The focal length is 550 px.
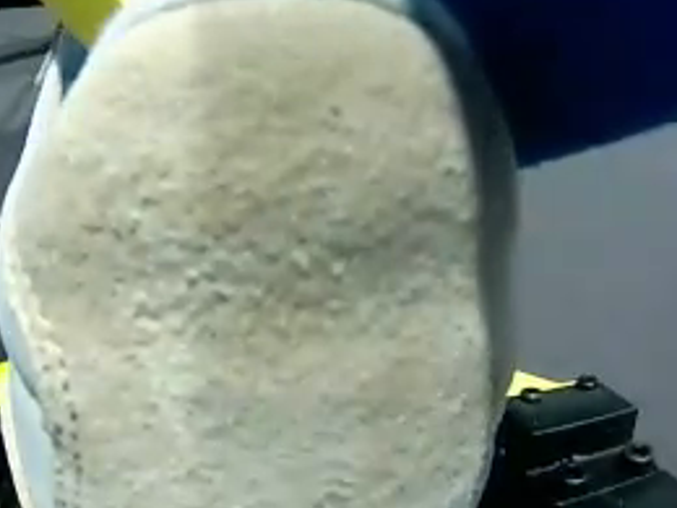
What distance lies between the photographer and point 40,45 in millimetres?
520

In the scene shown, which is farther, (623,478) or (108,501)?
(623,478)

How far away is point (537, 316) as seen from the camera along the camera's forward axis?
0.680 ft

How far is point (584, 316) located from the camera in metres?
0.208

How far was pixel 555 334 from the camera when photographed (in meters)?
0.197

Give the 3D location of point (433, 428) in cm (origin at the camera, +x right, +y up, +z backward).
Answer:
(1.0, -1.7, -5.2)

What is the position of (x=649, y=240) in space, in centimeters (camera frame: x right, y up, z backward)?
(16.9, 0.0, -26.5)

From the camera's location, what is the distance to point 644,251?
0.254m

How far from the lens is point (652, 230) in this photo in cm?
27.4

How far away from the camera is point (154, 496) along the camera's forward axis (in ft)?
0.153

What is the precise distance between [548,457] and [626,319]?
15.8cm

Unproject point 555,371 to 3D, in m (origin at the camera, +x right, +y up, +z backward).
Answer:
(0.077, -0.043, -0.181)

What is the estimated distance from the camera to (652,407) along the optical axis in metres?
0.165

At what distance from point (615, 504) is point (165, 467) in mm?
58

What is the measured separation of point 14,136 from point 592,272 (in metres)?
0.340

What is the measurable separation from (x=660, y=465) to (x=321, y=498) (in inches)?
5.80

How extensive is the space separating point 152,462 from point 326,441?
0.016 m

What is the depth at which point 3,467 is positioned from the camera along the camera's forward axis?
73 millimetres
